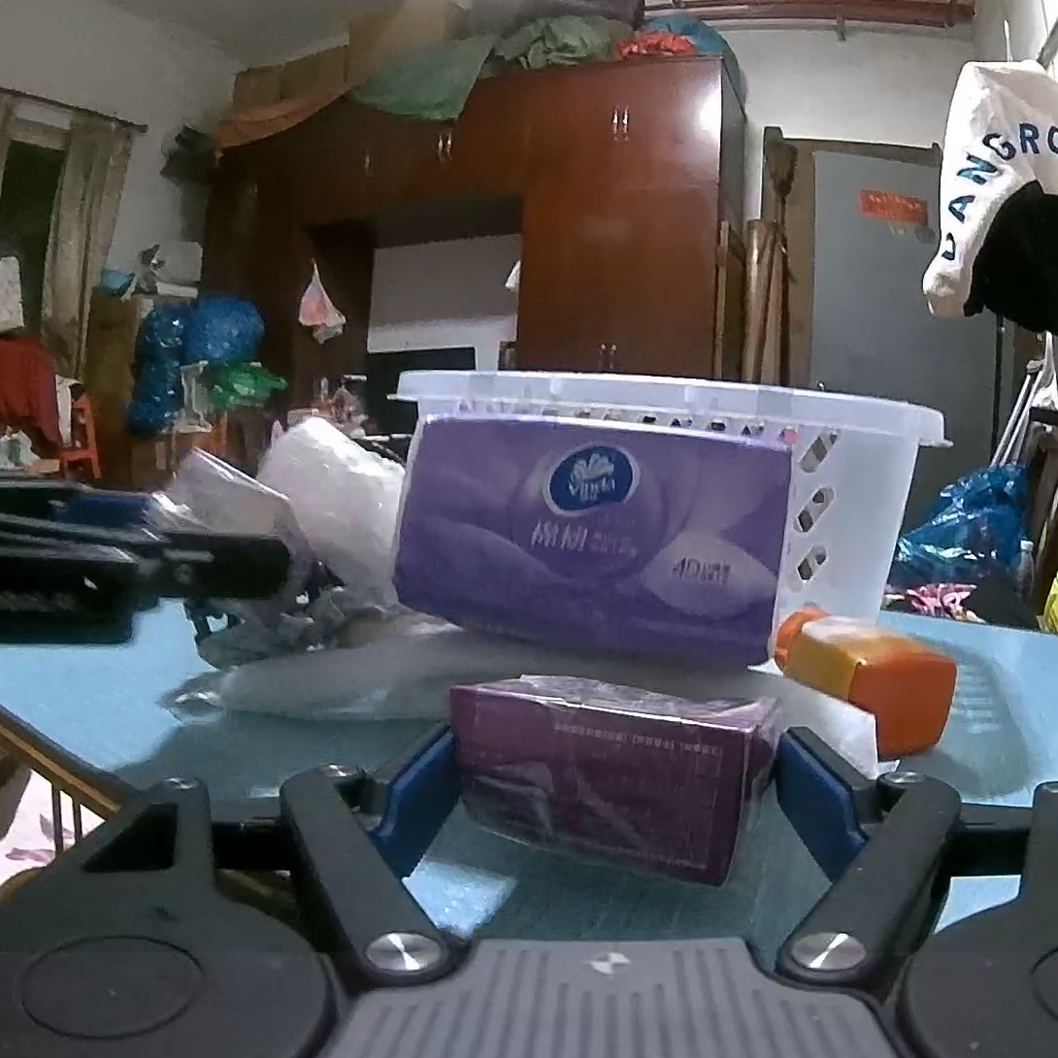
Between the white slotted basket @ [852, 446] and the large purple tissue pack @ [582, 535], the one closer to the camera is the large purple tissue pack.
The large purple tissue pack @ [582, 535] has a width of 6.8 centimetres.
